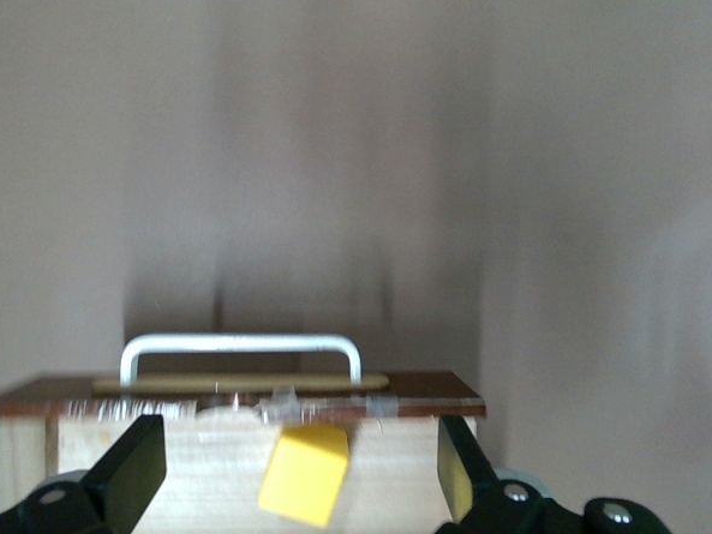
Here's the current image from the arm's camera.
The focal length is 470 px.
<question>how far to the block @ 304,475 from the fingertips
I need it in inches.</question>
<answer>6.8 inches</answer>
